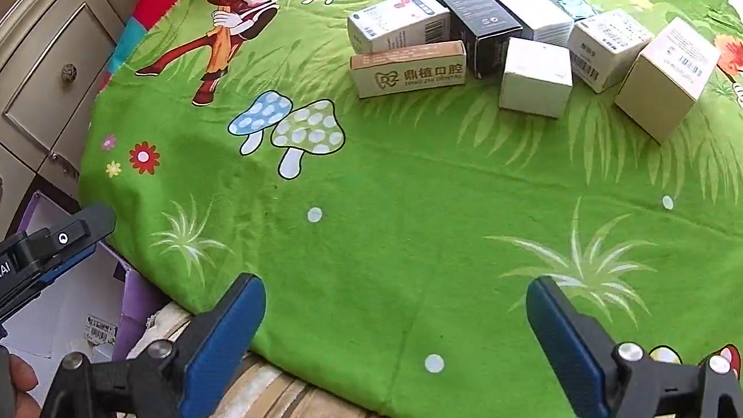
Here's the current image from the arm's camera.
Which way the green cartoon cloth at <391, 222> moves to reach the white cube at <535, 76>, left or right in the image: right.
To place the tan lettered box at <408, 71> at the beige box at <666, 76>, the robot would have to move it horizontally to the right in the image.
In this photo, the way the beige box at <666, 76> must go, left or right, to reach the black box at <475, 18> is left.
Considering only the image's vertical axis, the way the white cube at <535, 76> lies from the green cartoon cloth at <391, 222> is up.
